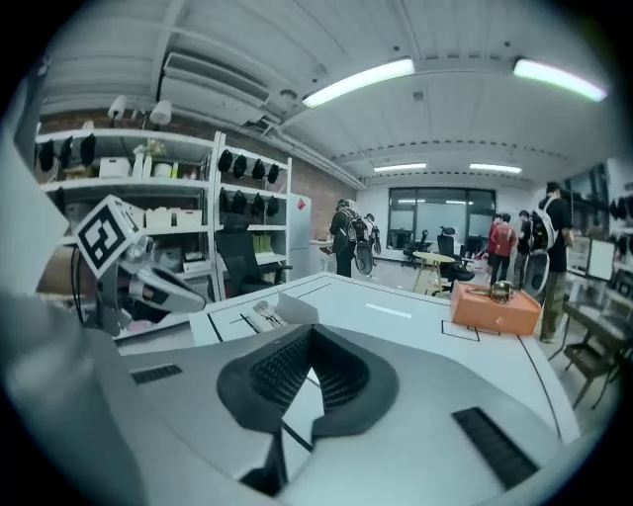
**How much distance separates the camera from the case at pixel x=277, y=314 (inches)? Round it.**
13 inches

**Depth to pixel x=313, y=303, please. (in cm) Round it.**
43 centimeters

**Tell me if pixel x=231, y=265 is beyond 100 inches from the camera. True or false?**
False

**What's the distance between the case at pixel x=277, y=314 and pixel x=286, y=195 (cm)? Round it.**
191 centimeters

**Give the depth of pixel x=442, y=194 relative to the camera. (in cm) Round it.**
368 centimeters

